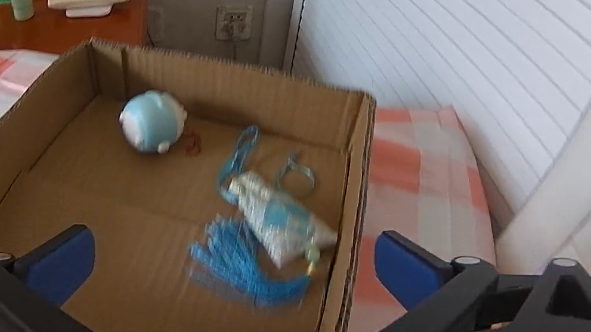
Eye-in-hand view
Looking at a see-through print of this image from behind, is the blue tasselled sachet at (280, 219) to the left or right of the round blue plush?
left
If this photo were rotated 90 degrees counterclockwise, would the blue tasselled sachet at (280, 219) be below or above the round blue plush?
above
